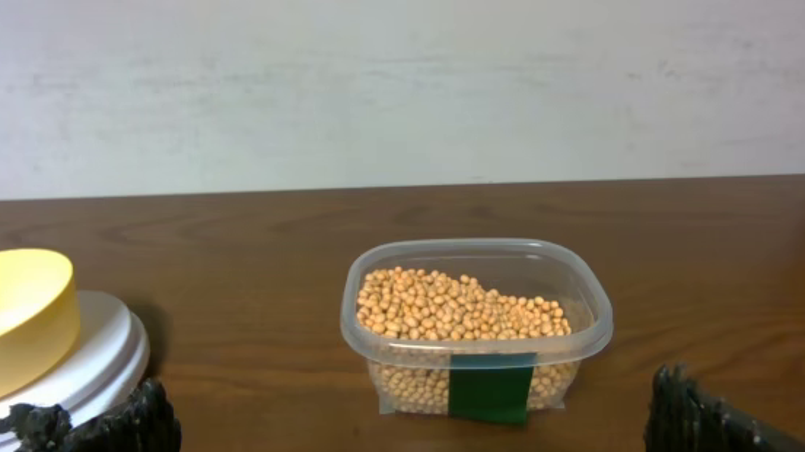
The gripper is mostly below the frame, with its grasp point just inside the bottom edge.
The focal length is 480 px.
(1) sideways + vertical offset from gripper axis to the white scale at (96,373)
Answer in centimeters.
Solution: 18.9 left / 11.2 down
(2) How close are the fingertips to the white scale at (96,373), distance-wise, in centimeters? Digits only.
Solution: 27.2
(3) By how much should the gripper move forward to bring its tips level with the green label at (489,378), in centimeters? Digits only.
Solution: 13.8
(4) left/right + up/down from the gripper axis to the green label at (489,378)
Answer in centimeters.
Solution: 4.7 right / 9.5 down
